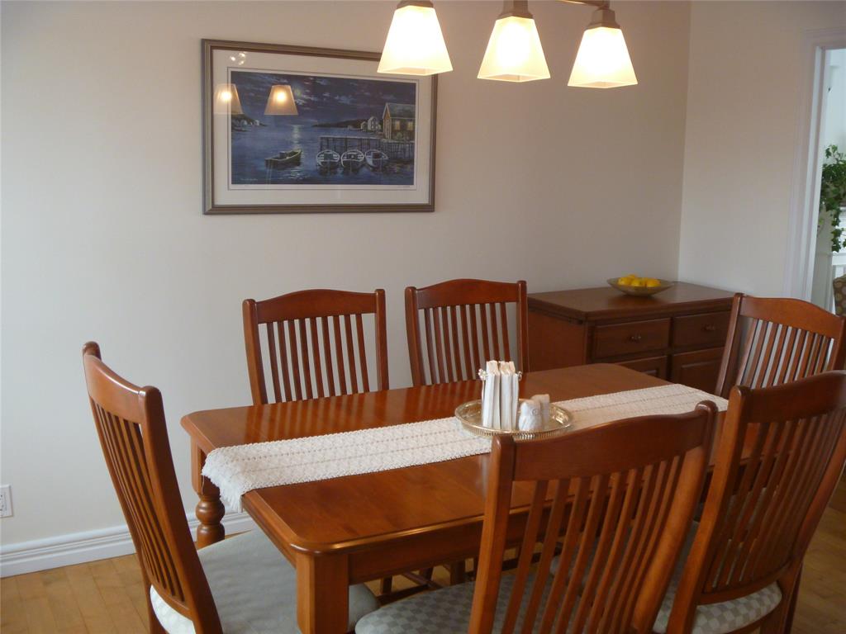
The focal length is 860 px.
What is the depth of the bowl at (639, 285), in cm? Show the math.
Endpoints: (608, 281), (666, 289)
Real span: about 26.3 cm
Span in the image = sqrt((666 - 608)^2 + (289 - 281)^2) = 59 px
Depth = focal length * real span / span in the image = 860 * 26.3 / 59 = 383.4 cm
